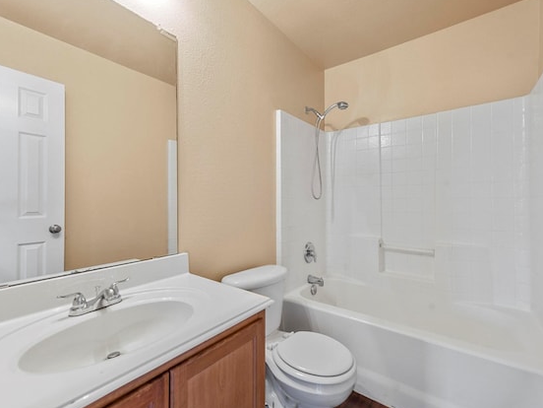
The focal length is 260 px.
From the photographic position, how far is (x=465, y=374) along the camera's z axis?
1207 mm

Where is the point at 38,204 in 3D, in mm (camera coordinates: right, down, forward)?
(-743, 2, 839)

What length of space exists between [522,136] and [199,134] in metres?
2.06

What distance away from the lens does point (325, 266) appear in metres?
2.41

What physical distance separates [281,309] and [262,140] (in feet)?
3.67

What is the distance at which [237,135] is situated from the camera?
1.56 meters

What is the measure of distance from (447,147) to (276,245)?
1475 mm

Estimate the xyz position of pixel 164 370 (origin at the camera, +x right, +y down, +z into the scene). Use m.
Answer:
(-0.25, 0.39, 0.61)

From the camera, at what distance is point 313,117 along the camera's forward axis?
2305 millimetres

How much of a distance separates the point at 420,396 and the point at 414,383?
7cm

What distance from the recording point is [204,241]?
137 cm

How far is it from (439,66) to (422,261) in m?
1.53

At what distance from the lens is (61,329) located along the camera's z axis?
28.8 inches

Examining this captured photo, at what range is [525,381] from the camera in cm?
107

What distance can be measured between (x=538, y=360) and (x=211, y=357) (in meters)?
1.46

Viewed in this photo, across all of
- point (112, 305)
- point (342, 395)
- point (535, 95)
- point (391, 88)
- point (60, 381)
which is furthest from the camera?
point (391, 88)

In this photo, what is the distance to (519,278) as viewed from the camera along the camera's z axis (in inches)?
64.3

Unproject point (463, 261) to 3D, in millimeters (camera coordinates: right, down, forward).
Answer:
(1392, 416, 1803)

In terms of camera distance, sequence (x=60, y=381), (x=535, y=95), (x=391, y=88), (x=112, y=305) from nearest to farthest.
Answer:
1. (x=60, y=381)
2. (x=112, y=305)
3. (x=535, y=95)
4. (x=391, y=88)

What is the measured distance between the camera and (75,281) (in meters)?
0.90

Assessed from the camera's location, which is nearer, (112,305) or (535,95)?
(112,305)

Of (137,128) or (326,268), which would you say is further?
(326,268)

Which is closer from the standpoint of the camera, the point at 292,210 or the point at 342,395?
the point at 342,395
